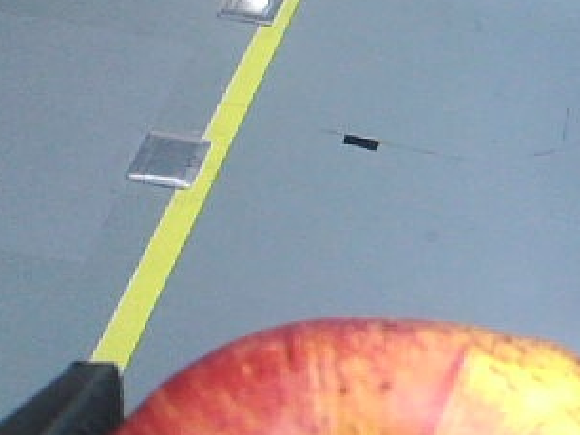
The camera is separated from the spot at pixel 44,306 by 1.49 metres.
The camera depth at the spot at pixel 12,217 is 1.61 metres.
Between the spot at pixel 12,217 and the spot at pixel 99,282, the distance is 0.21 metres.
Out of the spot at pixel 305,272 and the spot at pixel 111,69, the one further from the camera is the spot at pixel 111,69.
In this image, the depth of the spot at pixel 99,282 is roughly 1.51 metres.
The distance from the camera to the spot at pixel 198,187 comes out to 1.62 metres.
